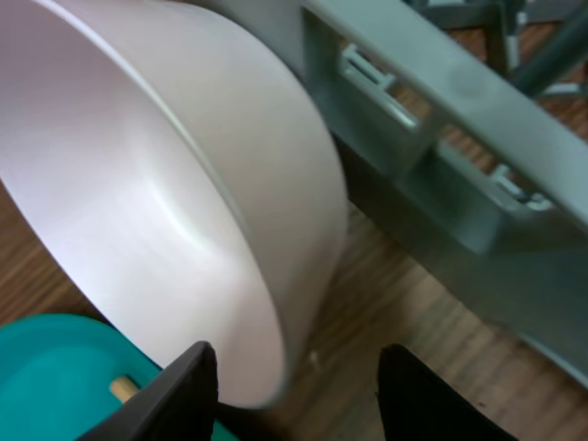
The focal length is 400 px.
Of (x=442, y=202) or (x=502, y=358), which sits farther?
(x=502, y=358)

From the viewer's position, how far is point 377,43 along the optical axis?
0.063m

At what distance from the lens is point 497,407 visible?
14.9cm

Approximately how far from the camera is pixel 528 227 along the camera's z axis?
83 mm

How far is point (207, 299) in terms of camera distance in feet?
0.478

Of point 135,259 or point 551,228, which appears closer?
point 551,228

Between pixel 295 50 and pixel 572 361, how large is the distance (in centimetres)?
11.3

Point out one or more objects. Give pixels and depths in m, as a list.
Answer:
- flat teal plastic serving tray [18,368]: 0.162 m
- round white bowl [153,208]: 0.150 m
- large grey lattice-walled dishwasher rack [495,233]: 0.095 m

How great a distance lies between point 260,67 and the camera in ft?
0.275

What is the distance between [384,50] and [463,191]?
48mm

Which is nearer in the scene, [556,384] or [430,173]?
[430,173]

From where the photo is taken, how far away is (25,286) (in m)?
0.172

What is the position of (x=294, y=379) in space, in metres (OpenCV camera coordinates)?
(0.000, 0.063, 0.157)

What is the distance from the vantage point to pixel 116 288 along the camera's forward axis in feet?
0.464

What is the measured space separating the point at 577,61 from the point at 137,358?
173 millimetres

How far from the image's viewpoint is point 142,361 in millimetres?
150

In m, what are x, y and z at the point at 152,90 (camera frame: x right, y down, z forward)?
(-0.022, -0.020, 0.061)

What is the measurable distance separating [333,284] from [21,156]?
116 mm
